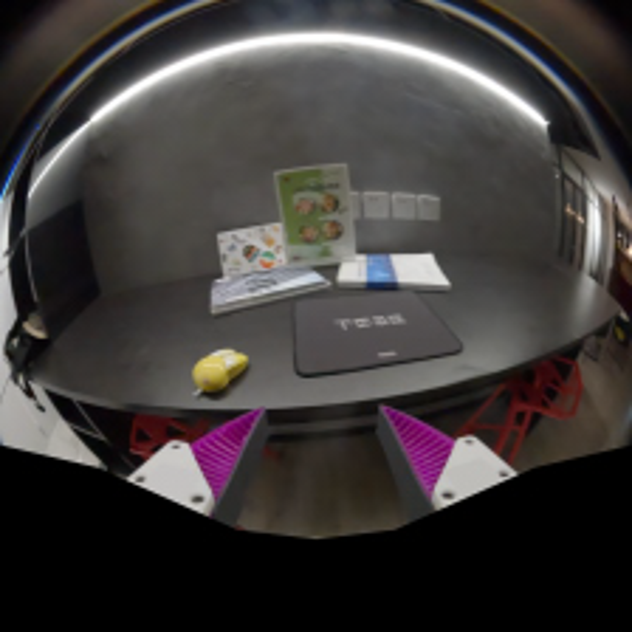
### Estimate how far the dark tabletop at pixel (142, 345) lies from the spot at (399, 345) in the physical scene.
20.9 inches

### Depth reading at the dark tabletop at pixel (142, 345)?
17.6 inches

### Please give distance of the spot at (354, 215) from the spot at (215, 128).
22.6 inches

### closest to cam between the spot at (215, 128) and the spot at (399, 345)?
the spot at (399, 345)

